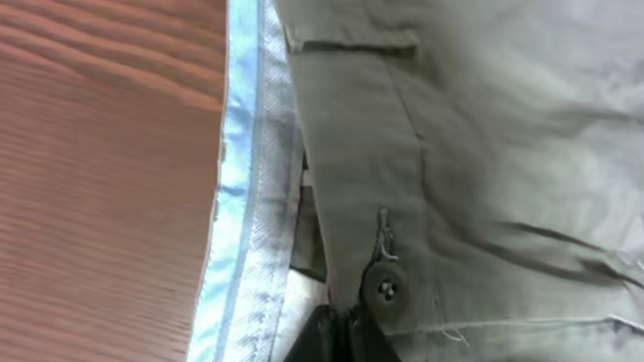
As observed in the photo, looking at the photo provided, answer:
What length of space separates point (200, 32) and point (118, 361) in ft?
0.546

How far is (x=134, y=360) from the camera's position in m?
0.183

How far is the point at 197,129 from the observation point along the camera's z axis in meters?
0.192

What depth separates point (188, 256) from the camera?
0.614ft

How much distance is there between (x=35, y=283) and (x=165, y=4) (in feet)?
0.492

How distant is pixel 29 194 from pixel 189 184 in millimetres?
75

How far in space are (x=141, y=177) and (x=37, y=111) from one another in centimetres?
5.9

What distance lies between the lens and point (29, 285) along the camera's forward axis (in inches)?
7.21

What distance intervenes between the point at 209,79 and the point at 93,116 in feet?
0.192

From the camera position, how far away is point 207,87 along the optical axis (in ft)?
0.636

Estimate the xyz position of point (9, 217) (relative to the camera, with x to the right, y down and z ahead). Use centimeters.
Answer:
(-14.8, 1.7, 18.5)

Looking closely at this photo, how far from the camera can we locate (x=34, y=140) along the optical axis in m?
0.188

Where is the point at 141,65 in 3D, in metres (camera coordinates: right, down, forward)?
(-0.090, -0.057, 0.193)

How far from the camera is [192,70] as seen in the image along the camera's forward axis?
0.194 metres

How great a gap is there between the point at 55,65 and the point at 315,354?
20.0cm

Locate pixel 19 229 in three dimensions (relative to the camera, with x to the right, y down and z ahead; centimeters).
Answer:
(-14.4, 2.3, 18.5)

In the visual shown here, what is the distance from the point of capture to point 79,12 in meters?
0.194

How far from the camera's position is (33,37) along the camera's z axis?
0.192 meters
